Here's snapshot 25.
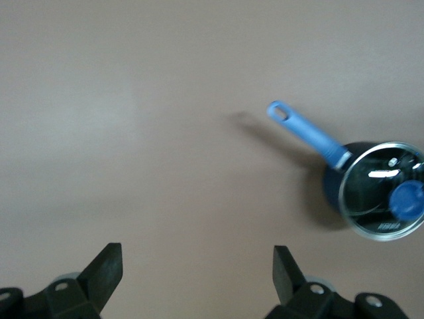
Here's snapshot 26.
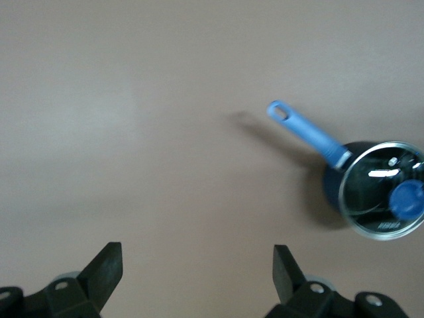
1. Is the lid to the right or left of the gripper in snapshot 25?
Right.
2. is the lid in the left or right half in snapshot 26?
Right.
